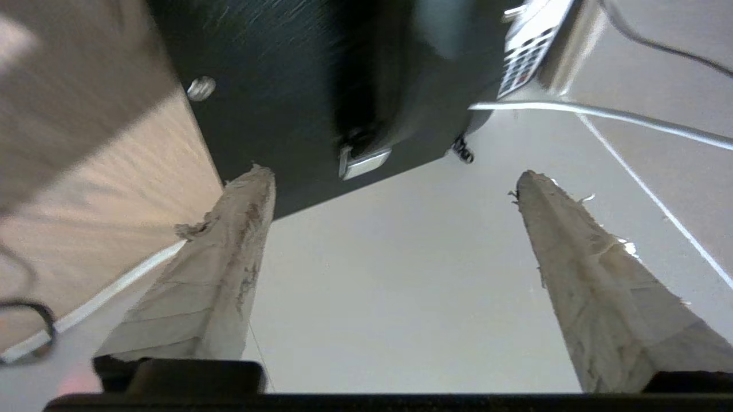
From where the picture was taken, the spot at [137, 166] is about 0.35 m away.
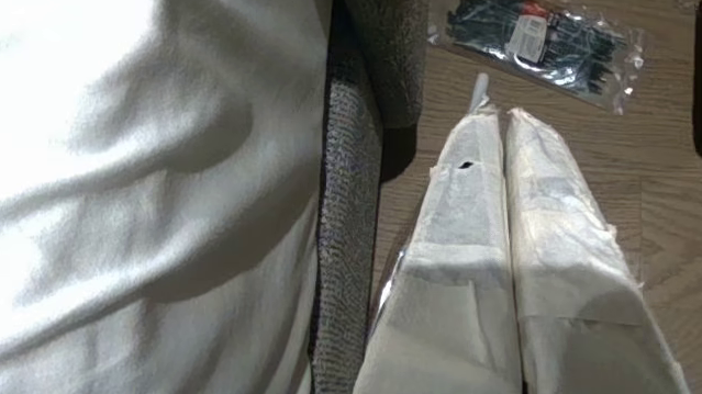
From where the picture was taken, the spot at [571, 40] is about 0.75 m away.
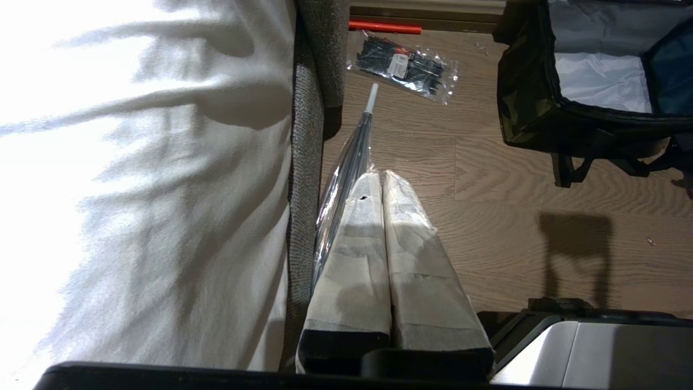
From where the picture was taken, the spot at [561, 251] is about 0.67 m away.
